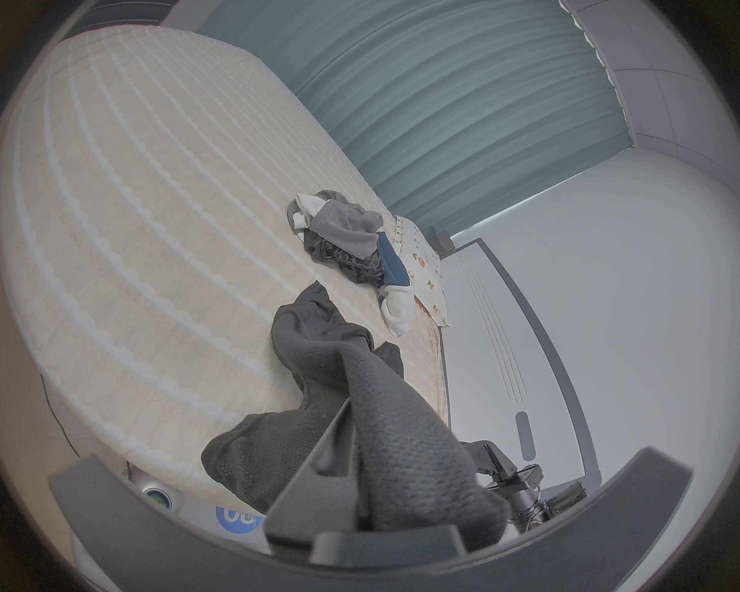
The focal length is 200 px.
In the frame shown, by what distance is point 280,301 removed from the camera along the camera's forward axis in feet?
1.069

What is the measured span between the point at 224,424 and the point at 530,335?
90.8 cm

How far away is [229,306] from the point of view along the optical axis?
0.247 meters

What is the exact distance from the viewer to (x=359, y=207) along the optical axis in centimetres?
53.0

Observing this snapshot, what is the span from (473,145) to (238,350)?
1785 mm

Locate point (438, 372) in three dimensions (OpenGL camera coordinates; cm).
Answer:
(28.3, -31.5, -76.3)

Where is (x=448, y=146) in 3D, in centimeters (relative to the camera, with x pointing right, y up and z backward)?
(58.7, 110.7, -121.0)

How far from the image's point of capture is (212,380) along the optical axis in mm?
190

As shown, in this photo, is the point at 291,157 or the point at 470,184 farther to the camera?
the point at 470,184

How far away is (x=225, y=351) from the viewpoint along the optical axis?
219 mm

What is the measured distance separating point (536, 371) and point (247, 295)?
833mm

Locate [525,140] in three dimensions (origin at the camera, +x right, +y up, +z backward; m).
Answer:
(1.191, 1.184, -1.029)

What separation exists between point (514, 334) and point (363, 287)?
629 millimetres

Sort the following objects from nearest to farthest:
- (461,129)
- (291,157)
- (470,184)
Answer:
(291,157) < (461,129) < (470,184)

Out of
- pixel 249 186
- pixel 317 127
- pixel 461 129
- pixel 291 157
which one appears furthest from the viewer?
pixel 461 129

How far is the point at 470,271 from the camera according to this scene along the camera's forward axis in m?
1.123

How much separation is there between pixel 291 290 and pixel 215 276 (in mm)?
139

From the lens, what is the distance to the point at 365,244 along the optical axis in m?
0.473

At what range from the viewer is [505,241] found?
3.702ft

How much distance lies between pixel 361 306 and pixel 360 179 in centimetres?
93.1

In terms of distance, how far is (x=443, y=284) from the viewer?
120.1 cm

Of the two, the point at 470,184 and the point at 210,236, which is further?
the point at 470,184
